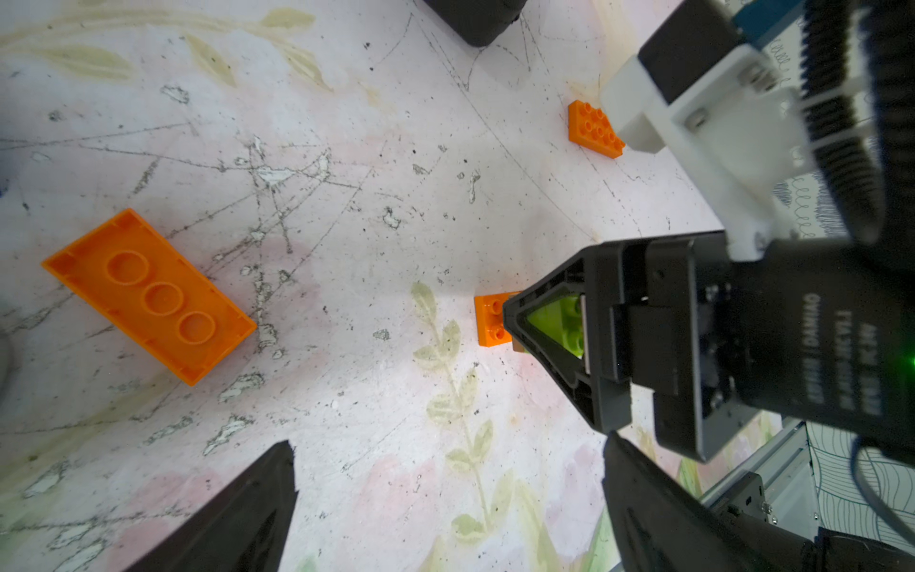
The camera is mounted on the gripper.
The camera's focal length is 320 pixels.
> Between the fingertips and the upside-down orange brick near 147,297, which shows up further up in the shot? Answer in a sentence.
The upside-down orange brick near 147,297 is further up in the shot.
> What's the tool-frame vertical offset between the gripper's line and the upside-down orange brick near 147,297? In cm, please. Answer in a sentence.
Move 2.5 cm up.
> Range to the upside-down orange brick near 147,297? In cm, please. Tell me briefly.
Approximately 12.7 cm.
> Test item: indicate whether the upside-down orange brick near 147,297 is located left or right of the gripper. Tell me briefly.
Left!
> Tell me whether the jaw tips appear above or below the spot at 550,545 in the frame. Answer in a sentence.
The jaw tips appear above the spot at 550,545 in the frame.
